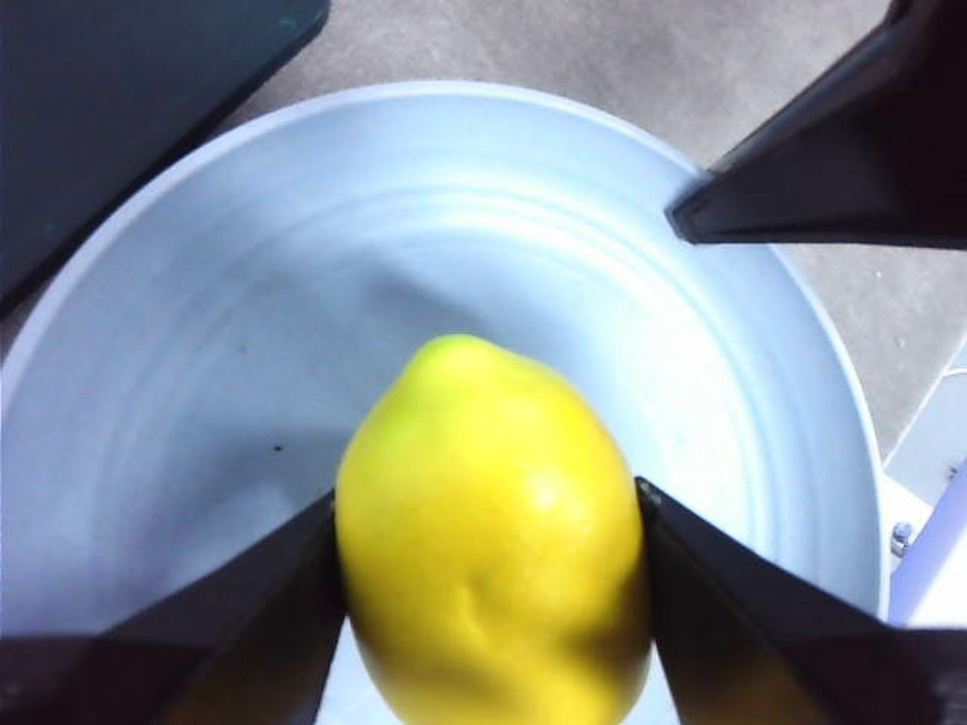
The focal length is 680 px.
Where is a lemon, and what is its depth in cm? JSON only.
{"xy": [490, 544], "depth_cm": 9.8}
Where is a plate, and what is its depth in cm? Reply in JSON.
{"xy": [228, 349], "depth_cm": 19.5}
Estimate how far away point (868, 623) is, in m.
0.08
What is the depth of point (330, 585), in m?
0.11
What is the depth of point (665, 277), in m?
0.21
